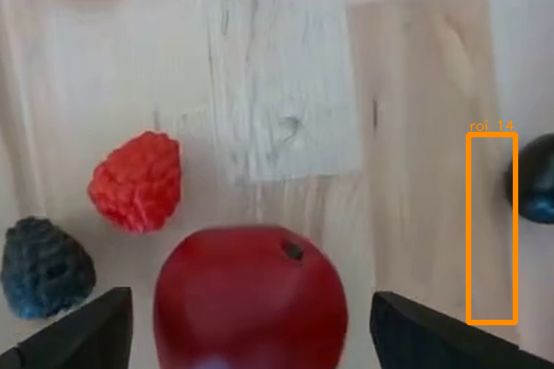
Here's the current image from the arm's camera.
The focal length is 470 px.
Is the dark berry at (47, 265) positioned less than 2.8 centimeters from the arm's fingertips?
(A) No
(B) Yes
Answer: (A) No
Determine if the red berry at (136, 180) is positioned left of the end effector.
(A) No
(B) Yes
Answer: (B) Yes
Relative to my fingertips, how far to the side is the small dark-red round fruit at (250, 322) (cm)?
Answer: 0.2 centimeters left
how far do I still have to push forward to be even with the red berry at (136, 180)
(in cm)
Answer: 1.6 centimeters
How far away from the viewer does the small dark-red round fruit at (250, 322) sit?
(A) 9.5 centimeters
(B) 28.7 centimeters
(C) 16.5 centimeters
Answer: (A) 9.5 centimeters
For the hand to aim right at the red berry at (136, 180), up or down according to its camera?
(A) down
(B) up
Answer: (B) up
